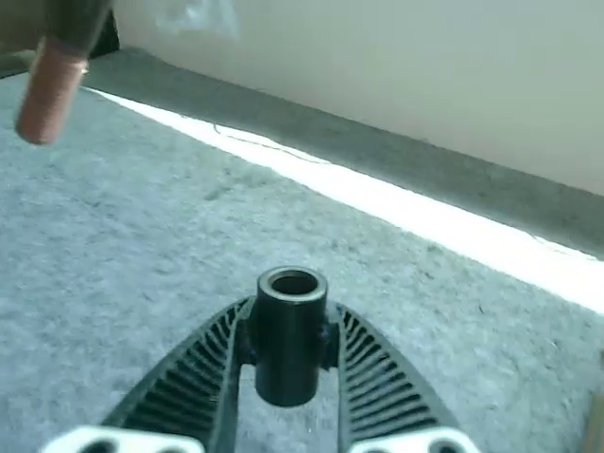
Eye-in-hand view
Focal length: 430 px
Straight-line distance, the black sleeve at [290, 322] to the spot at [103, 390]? 17.2cm.
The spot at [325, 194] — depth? 39.3cm.
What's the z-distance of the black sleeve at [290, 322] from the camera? 10.8cm.
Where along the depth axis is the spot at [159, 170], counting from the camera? 41.7cm.
